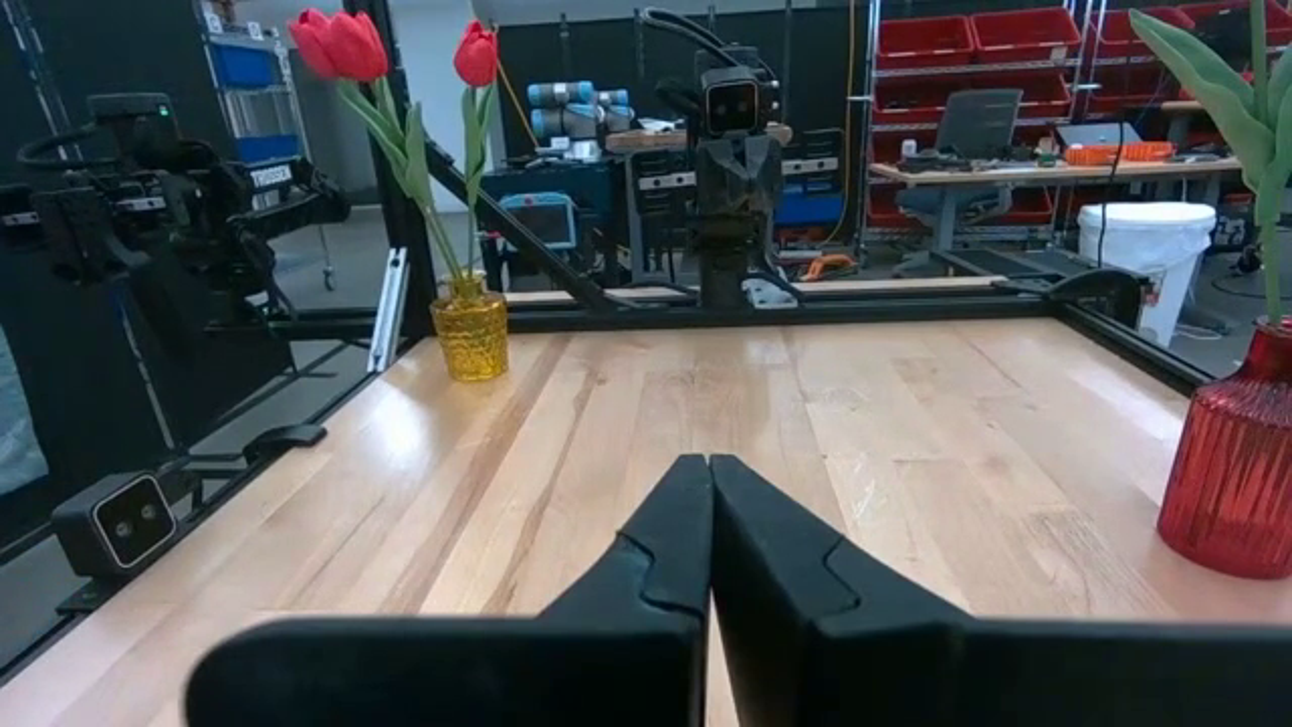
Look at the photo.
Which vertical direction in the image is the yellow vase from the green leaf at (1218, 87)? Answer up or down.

Down.

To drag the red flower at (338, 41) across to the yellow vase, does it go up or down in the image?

Down.

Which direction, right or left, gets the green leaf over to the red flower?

Left.

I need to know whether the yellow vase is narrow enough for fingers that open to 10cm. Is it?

Yes.

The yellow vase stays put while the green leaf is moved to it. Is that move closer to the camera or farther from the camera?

Farther.

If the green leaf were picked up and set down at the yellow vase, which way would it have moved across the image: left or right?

Left.

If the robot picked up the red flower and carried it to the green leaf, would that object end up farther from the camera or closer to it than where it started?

Closer.

